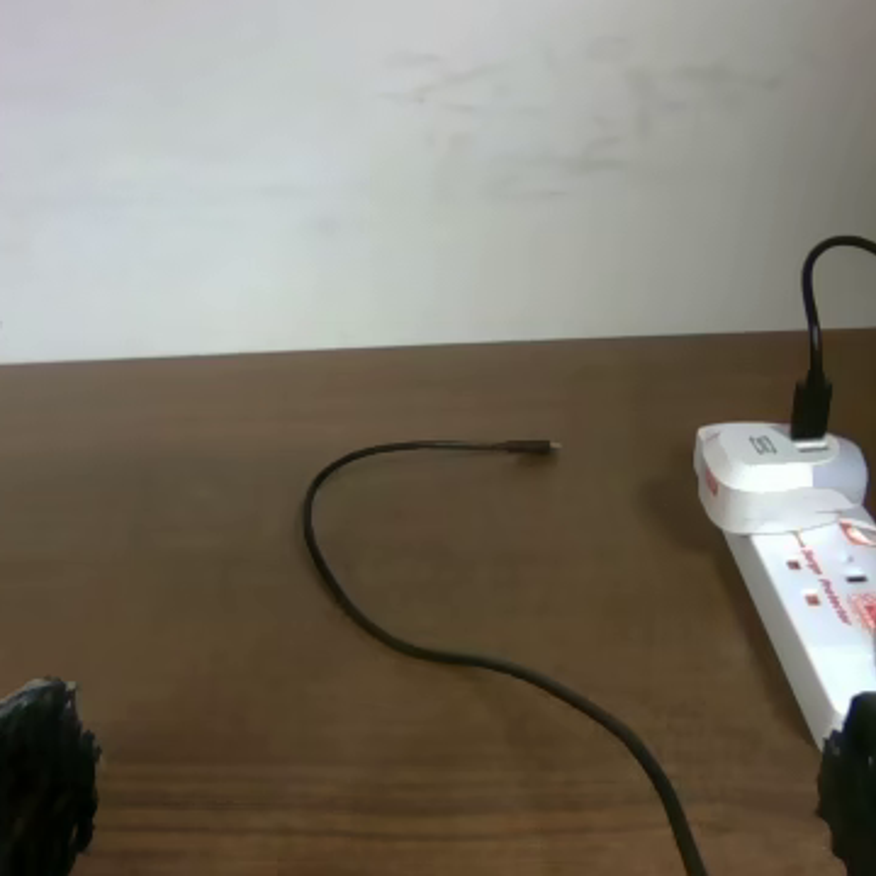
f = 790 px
Q: How far must I push the gripper forward so the fingertips line up with the white plug block @ <779, 463>? No need to be exact. Spell it out.
A: Twenty-four centimetres
Q: How far to the left or right of where the gripper is pointing is the white plug block @ <779, 463>? No need to be exact. Spell it out.
A: Right by fourteen centimetres
